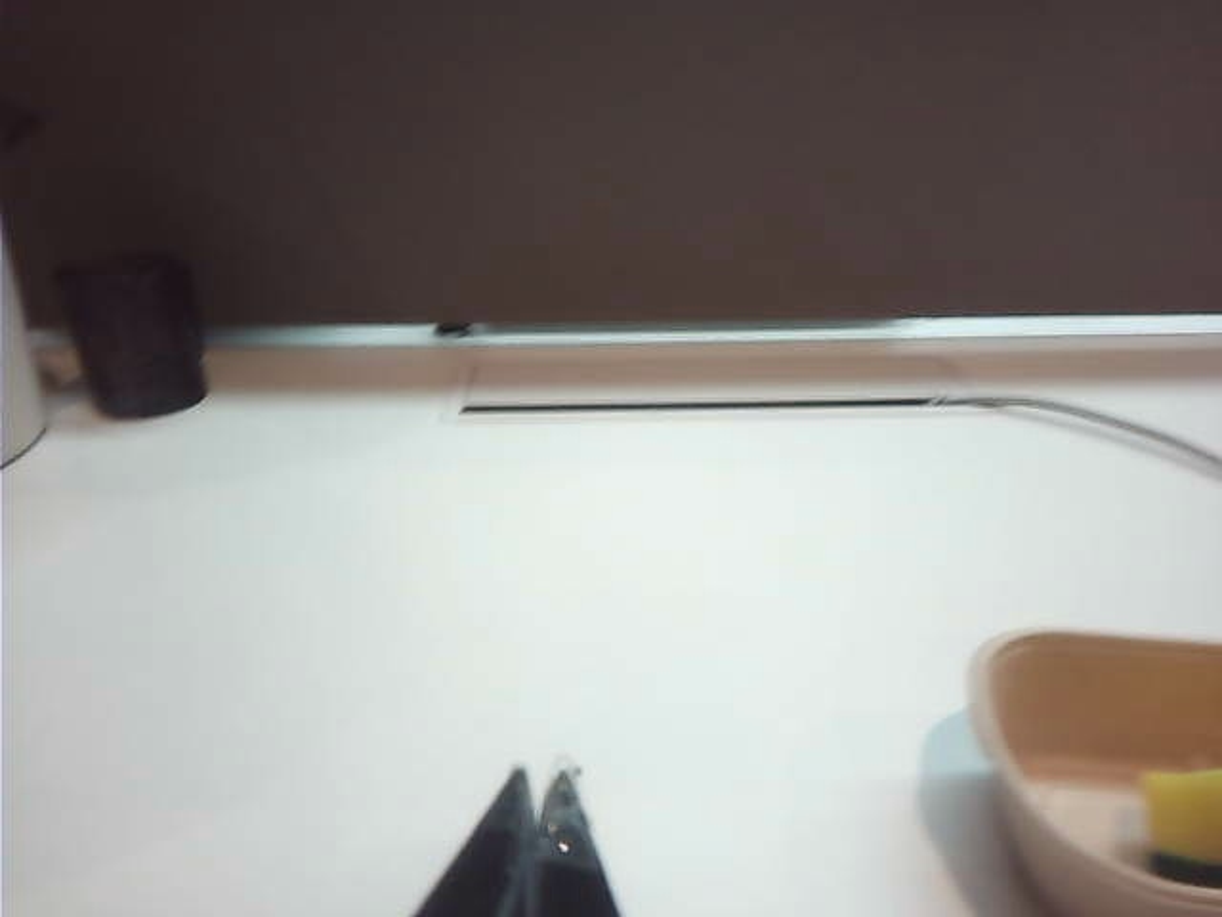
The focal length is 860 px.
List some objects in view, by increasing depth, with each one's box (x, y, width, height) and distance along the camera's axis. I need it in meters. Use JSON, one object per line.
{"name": "yellow sponge", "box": [1142, 770, 80, 116], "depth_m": 0.273}
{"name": "beige plastic bowl", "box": [970, 632, 252, 285], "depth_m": 0.322}
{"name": "white cylindrical container", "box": [0, 233, 46, 233], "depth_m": 0.539}
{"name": "gray cable", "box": [930, 395, 292, 79], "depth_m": 0.559}
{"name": "black cup", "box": [55, 254, 151, 164], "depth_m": 0.570}

